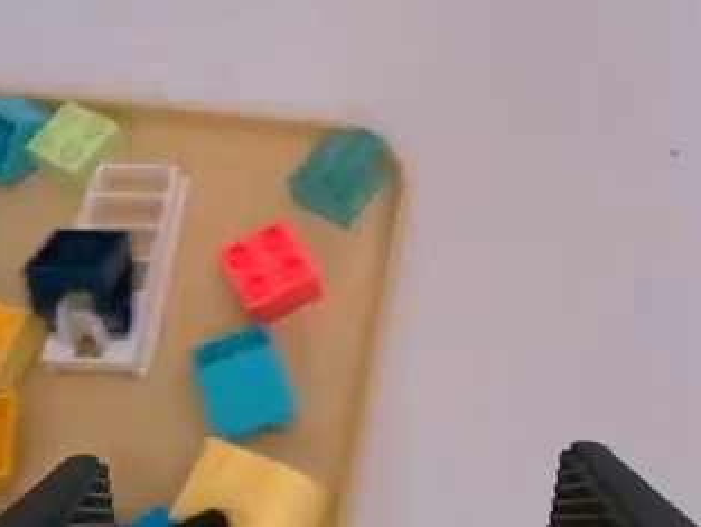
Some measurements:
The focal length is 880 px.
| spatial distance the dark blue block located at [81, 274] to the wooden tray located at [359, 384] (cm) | 11.5 |
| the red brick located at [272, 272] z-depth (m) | 0.359 |
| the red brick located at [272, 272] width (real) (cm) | 3.5 |
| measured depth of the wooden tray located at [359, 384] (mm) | 345 |
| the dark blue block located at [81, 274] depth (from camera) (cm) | 33.1 |
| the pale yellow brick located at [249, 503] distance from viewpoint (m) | 0.304 |
